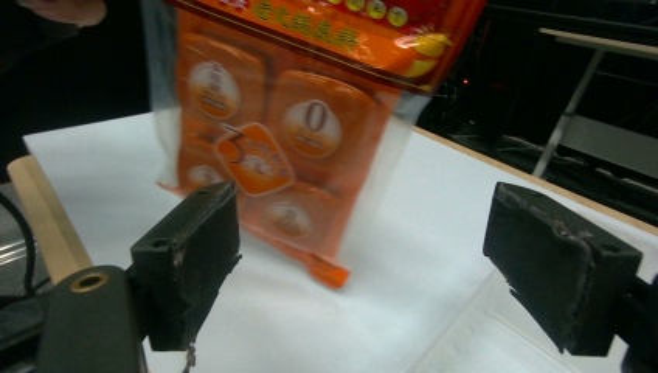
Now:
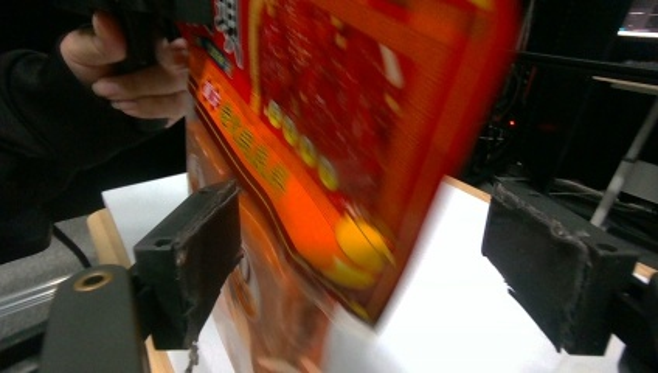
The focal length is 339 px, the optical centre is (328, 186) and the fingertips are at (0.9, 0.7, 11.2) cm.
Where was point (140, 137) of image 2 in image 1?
[43, 42]
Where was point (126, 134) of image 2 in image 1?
[25, 39]
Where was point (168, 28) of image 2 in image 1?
out of view
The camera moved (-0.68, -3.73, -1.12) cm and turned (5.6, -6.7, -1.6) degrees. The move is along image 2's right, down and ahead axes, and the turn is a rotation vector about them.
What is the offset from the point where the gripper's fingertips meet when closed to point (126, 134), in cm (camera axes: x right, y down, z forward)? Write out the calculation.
Match in image 1: (25, 39)
Lens distortion: small
Corrected for the turn = (25, 39) rotated by (-5.6, 6.7, 1.6) degrees = (102, 81)
Shift in y = 81 − 134 = -53 px
Pixels from centre = 81 − 186 = -105 px
Depth = (focal length × move down − pixels from centre × move ahead) ÷ shift = (339 × (-3.73) − (-105) × (-1.12)) ÷ (-53) = (-1264.47 − 117.6) ÷ (-53) = -1382.07 ÷ (-53) = 26.1 cm
Right of the camera ≈ -15.8 cm
Down from the camera ≈ -4.0 cm
Offset = (right, down, depth) − fingertips = (-15.8, -4.0, 26.1) − (0.9, 0.7, 11.2) = (-16.7, -4.7, 14.9) cm
Between the fingers? no
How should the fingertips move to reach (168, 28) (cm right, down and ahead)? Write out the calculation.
Match in image 1: out of view, so can't triangulate
Estimated depth ≈ 20.5 cm
Right of the camera = (x − centre x) × depth ÷ focal length = (168 − 328) × 20.5 ÷ 339 = -9.7 cm
Down from the camera = (y − centre y) × depth ÷ focal length = (28 − 186) × 20.5 ÷ 339 = -9.6 cm
Offset = (right, down, depth) − fingertips = (-9.7, -9.6, 20.5) − (0.9, 0.7, 11.2) = (-10.6, -10.3, 9.3) cm
Between the fingers? no
